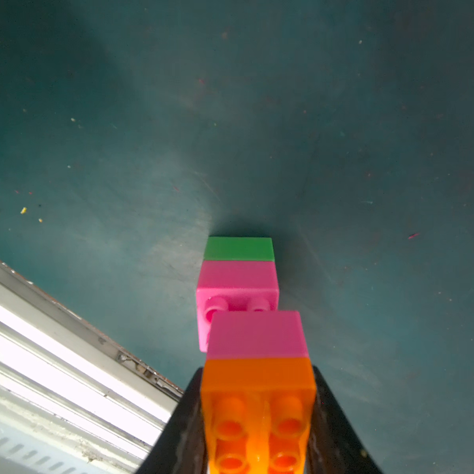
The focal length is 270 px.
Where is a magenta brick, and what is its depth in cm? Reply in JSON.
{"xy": [234, 285], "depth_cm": 10.2}
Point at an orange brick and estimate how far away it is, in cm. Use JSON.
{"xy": [258, 394], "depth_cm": 6.8}
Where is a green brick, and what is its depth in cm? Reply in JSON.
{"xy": [253, 249], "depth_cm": 12.4}
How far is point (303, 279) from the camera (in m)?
0.15
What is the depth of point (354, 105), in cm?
11.2
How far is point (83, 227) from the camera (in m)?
0.13
